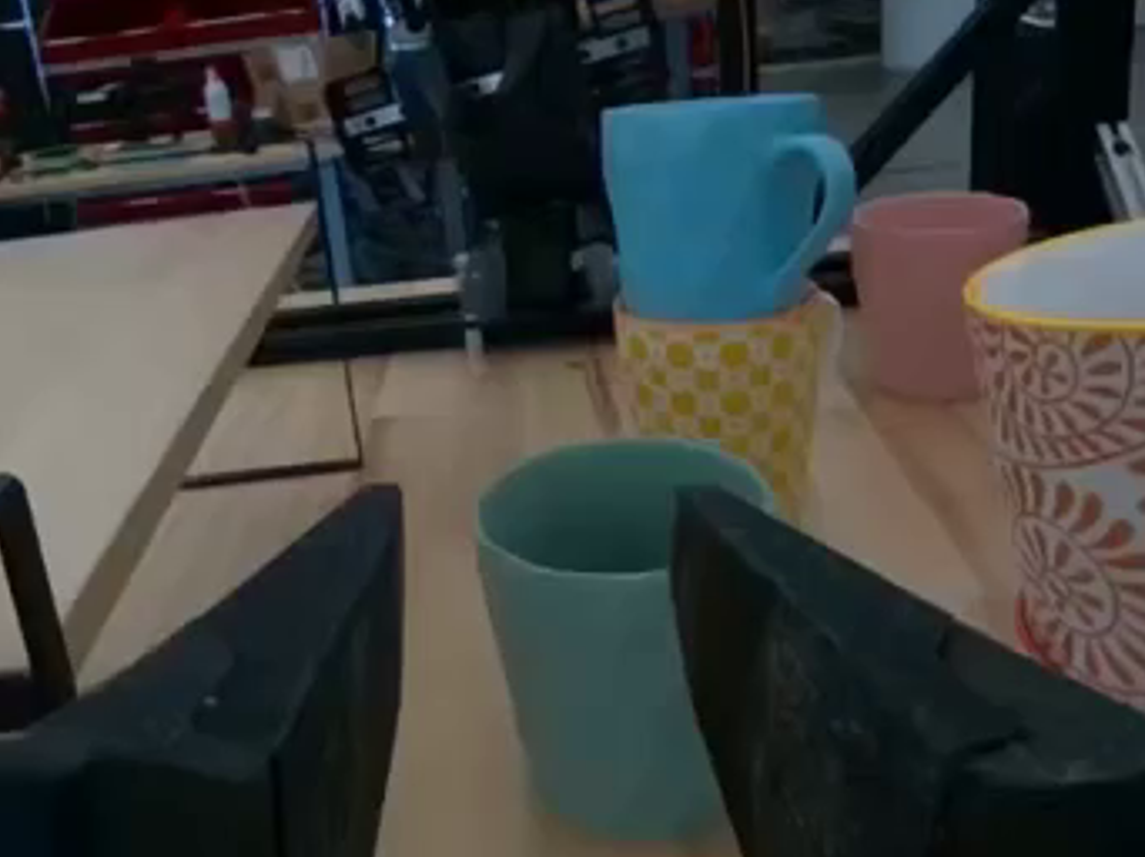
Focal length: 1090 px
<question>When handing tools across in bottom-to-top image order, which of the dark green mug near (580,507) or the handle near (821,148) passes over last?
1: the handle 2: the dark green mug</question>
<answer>1: the handle</answer>
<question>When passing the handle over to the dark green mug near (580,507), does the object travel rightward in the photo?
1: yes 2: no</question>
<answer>2: no</answer>
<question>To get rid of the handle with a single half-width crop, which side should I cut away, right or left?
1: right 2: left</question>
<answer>1: right</answer>
